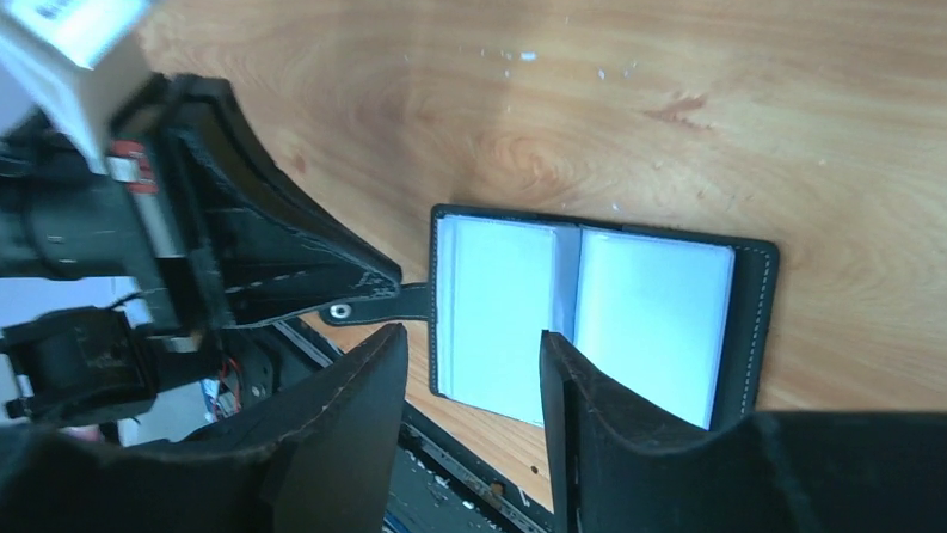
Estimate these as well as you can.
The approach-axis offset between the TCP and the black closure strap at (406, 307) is 7.7 centimeters.
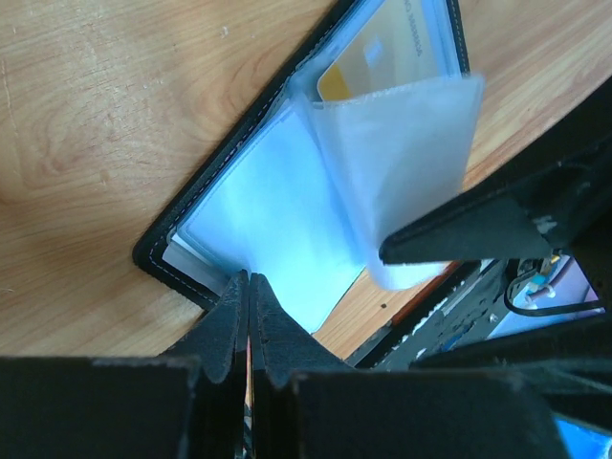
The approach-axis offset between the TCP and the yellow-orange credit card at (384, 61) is 6.4 centimeters.
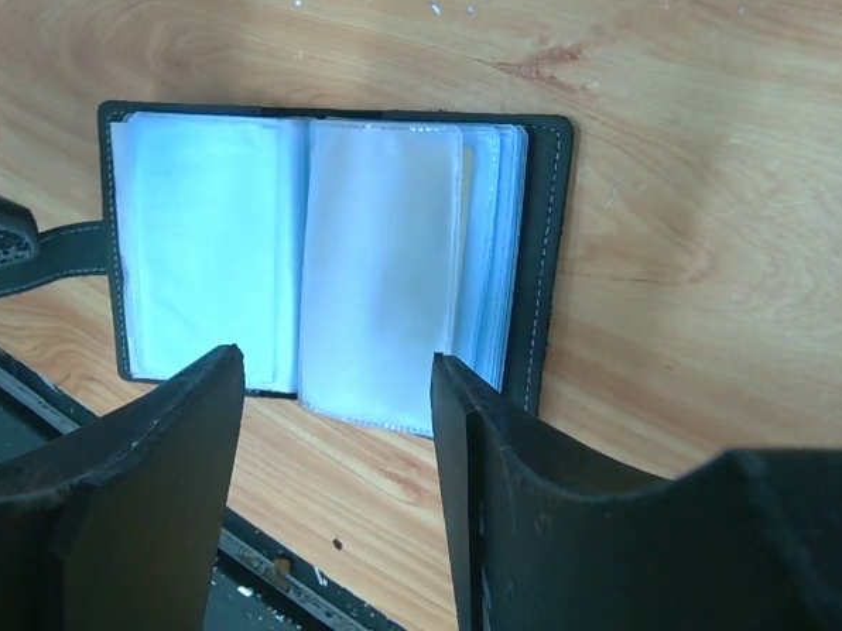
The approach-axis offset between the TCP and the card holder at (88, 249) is 7.0 centimeters.
